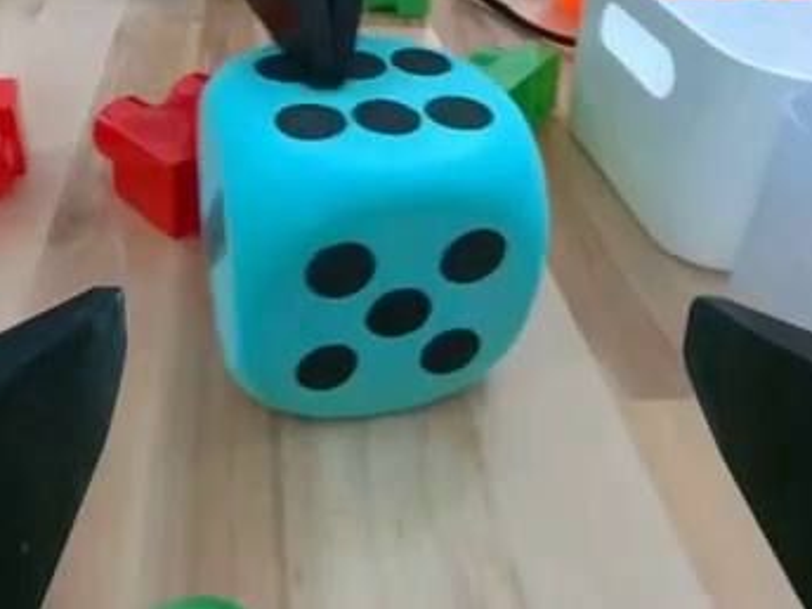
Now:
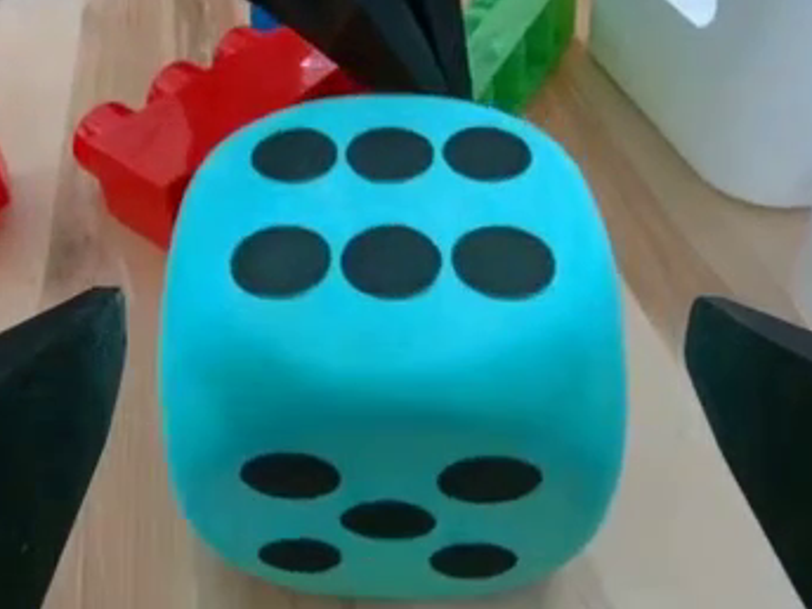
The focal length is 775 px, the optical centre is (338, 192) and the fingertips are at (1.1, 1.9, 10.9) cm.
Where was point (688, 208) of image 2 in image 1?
[633, 259]
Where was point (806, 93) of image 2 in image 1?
[740, 159]
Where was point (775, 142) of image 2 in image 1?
[709, 199]
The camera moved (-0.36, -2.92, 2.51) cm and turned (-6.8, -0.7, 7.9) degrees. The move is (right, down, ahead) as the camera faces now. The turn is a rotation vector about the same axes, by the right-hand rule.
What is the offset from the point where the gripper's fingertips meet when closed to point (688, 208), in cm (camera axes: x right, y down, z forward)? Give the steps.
Match in image 1: (633, 259)
Lens distortion: small
With the camera's turn undone = (633, 259) rotated by (6.8, 0.7, -7.9) degrees = (644, 125)
Disparity in y = 125 − 208 = -83 px
Pixels from centre = 125 − 192 = -67 px
Depth = (focal length × move down − pixels from centre × move ahead) / disparity = (775 × (-2.92) − (-67) × 2.51) / (-83) = (-2263 − (-168.17)) / (-83) = -2094.83 / (-83) = 25.2 cm
Right of the camera = (x − centre x) × depth / focal length = (688 − 338) × 25.2 / 775 = 11.4 cm
Down from the camera = (y − centre y) × depth / focal length = (208 − 192) × 25.2 / 775 = 0.5 cm
From the fingertips = (right, down, depth) − fingertips = (11.4, 0.5, 25.2) − (1.1, 1.9, 10.9) = (10.3, -1.4, 14.3) cm
Is that point where the fingertips would close? no
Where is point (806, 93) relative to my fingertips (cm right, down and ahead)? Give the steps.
Match in image 1: (740, 159)
Lens distortion: small
With the camera's turn undone = (740, 159) rotated by (6.8, 0.7, -7.9) degrees = (744, 8)
Disparity in y = 8 − 93 = -85 px
Pixels from centre = 8 − 192 = -184 px
Depth = (focal length × move down − pixels from centre × move ahead) / disparity = (775 × (-2.92) − (-184) × 2.51) / (-85) = (-2263 − (-461.84)) / (-85) = -1801.16 / (-85) = 21.2 cm
Right of the camera = (x − centre x) × depth / focal length = (806 − 338) × 21.2 / 775 = 12.8 cm
Down from the camera = (y − centre y) × depth / focal length = (93 − 192) × 21.2 / 775 = -2.7 cm
From the fingertips = (right, down, depth) − fingertips = (12.8, -2.7, 21.2) − (1.1, 1.9, 10.9) = (11.7, -4.6, 10.3) cm
Is that point where the fingertips would close? no
